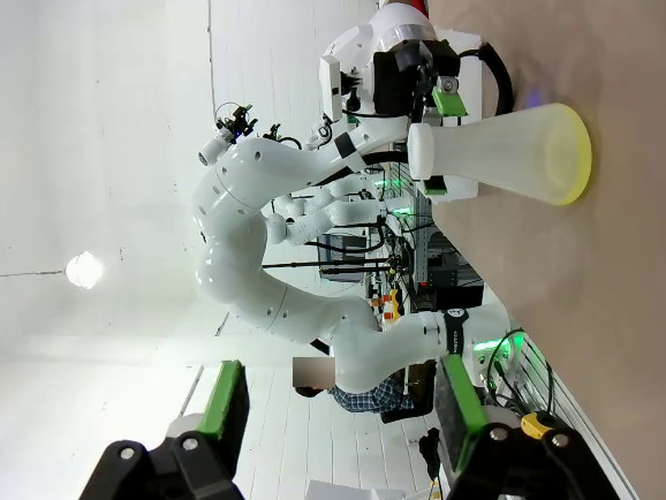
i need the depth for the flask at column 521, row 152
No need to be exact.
The flask at column 521, row 152 sits about 14 in away.
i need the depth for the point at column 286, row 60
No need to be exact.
The point at column 286, row 60 sits about 166 in away.
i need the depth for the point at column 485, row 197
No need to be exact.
The point at column 485, row 197 sits about 25 in away.
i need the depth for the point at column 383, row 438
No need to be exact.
The point at column 383, row 438 sits about 117 in away.
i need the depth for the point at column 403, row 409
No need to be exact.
The point at column 403, row 409 sits about 102 in away.
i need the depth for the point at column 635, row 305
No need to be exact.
The point at column 635, row 305 sits about 11 in away.
